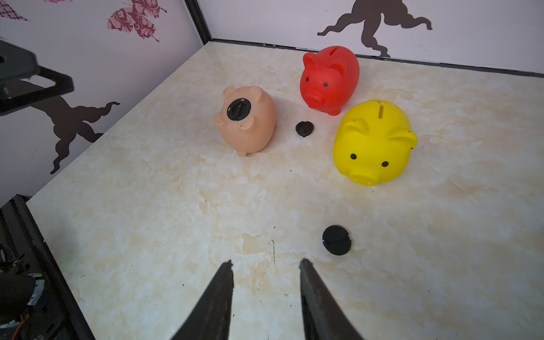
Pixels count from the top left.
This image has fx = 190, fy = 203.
**Question:** How far away from the fingertips is the red piggy bank seen at (329,79)? Tell me briefly.
**Answer:** 0.320 m from the fingertips.

**Question:** Say whether the yellow pig seen at (376,139) is less than 0.1 m from the pincer tips.
**Answer:** no

